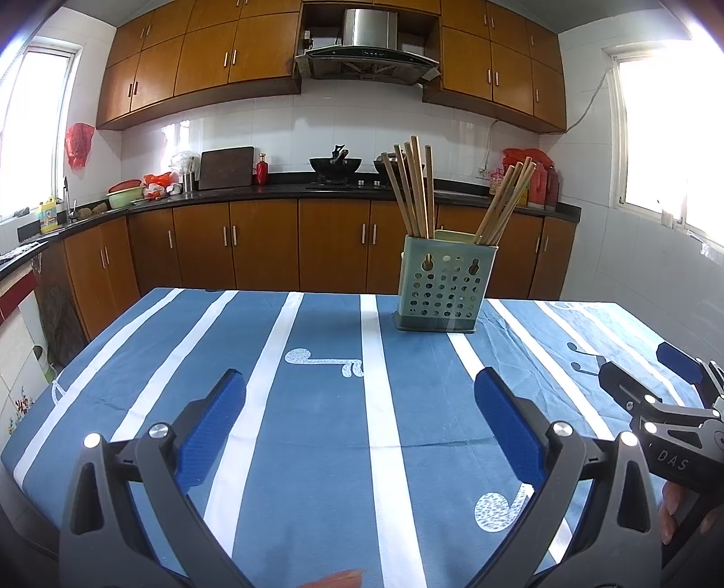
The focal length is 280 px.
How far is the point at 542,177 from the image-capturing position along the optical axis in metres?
1.60

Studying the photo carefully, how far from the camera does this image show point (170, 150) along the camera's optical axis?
5.300 feet

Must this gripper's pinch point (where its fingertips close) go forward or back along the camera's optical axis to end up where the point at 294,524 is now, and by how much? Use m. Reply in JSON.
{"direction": "forward", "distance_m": 0.020}

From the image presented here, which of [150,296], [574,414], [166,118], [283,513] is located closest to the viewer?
[283,513]

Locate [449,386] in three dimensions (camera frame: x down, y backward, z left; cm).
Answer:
(10.9, -30.8, -10.5)

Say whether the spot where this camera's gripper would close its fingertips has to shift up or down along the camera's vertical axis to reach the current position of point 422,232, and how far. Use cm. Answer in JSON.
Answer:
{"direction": "up", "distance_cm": 11.6}

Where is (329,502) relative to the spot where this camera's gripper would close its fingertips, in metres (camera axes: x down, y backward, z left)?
(0.128, -0.044, 0.025)

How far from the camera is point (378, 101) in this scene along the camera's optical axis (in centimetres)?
167.1

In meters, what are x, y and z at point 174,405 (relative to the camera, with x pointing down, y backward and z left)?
(0.122, -0.240, 0.207)

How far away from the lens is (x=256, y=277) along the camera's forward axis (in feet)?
5.02

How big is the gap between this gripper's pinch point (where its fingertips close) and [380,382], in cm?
19.6

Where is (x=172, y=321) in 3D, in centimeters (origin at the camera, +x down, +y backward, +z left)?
(4.4, -39.2, 32.0)

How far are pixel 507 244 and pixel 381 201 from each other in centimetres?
87.0

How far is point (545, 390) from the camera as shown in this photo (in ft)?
0.96

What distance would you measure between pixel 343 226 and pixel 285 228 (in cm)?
31.4

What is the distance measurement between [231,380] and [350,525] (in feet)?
0.51

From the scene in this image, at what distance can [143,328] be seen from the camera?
0.36 metres

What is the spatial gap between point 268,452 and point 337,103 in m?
2.10

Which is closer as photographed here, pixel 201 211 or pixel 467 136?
pixel 201 211

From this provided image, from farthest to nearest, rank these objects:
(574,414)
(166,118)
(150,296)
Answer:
1. (166,118)
2. (150,296)
3. (574,414)

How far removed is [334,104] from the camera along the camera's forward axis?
1657mm

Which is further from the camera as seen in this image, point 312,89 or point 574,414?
point 312,89

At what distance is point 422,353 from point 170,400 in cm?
32.8

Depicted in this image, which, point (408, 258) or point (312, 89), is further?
point (312, 89)

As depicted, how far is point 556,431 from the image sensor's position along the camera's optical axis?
0.201 feet

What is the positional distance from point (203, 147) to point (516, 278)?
2495 millimetres

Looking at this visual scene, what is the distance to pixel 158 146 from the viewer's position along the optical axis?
157.6 centimetres
